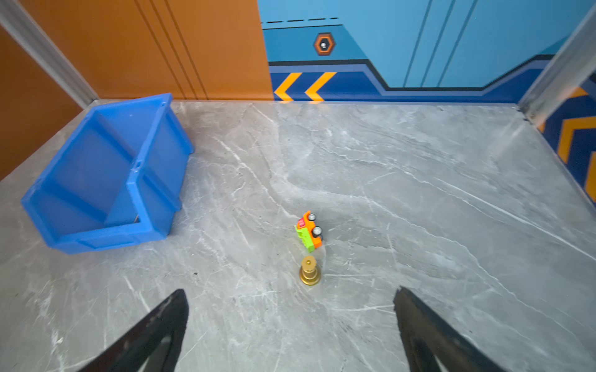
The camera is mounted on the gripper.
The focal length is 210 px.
### How far must the arm move sideways so the gripper is aligned with the blue bin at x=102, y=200? Use a full sentence.
The lateral move that lines the hand up with the blue bin is 338 mm to the left.

### Should the end effector go left or right so it's aligned with the orange-and-green toy truck? Use a full sentence.
Compared with the jaws, the orange-and-green toy truck is off to the right.

### What's the z-distance of the blue bin from the camera? Tell me briefly.
The blue bin is at a depth of 378 mm.

### Along the approach vector, what's the offset from the TCP to the orange-and-green toy truck? Use a full sentence.
Measured along the approach axis, the fingertips are short of the orange-and-green toy truck by 174 mm.

